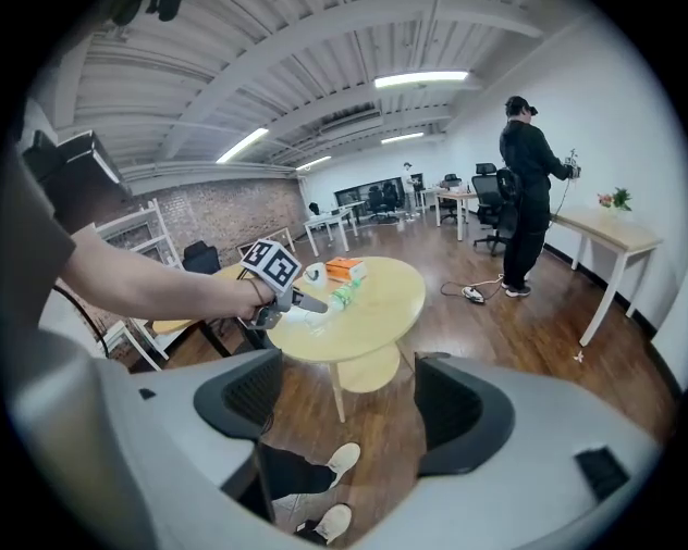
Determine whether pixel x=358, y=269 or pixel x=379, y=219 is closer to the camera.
Pixel x=358, y=269.
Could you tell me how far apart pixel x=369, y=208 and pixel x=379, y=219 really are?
0.58 meters.
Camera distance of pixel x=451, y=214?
3.37 meters.
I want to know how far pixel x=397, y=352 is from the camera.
0.77 meters.
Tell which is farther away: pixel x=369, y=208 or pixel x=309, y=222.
Pixel x=369, y=208.
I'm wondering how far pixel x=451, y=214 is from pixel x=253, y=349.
4.51 meters.
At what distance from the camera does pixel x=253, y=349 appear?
1.38 meters.
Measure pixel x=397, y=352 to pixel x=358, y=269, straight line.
0.50 meters.
